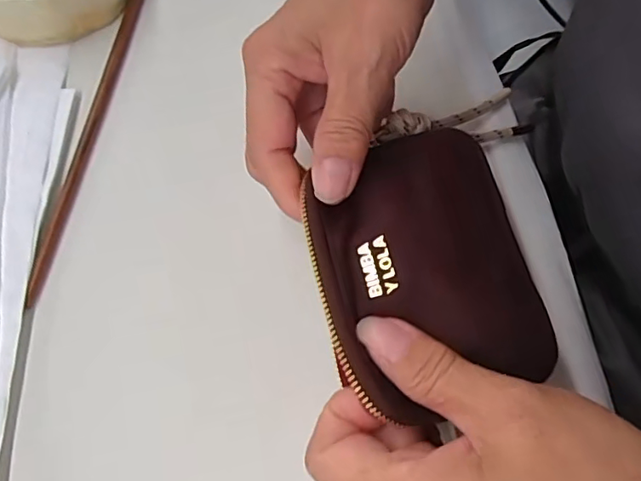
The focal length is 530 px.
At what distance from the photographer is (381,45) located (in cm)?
19.1

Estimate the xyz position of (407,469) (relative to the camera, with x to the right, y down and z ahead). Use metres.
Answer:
(0.027, 0.070, 0.167)

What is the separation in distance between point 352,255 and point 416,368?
1.85 inches

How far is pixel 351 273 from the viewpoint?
0.652 ft

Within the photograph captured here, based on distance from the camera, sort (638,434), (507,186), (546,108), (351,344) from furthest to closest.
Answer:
1. (546,108)
2. (507,186)
3. (351,344)
4. (638,434)

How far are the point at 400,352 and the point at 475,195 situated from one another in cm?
6.9

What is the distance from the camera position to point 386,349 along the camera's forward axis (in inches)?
7.28

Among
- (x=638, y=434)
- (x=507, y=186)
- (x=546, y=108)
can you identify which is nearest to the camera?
(x=638, y=434)

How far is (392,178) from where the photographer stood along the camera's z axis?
0.681 ft

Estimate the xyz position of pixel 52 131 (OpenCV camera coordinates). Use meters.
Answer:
(-0.142, -0.059, 0.283)

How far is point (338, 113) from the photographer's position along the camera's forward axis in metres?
0.199

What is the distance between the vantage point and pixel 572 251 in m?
0.271

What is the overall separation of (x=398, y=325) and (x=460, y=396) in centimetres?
3.3

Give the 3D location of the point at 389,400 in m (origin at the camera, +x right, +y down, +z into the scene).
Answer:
(0.023, 0.053, 0.181)

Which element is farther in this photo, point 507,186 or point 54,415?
point 507,186

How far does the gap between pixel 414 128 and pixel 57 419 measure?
0.210 m

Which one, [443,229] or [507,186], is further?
[507,186]

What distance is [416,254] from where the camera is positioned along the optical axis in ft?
0.647

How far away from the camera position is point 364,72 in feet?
0.631

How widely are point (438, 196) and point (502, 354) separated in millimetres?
62

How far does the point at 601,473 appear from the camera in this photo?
14.5cm

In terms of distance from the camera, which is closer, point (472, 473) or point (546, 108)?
point (472, 473)

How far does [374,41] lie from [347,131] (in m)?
0.034
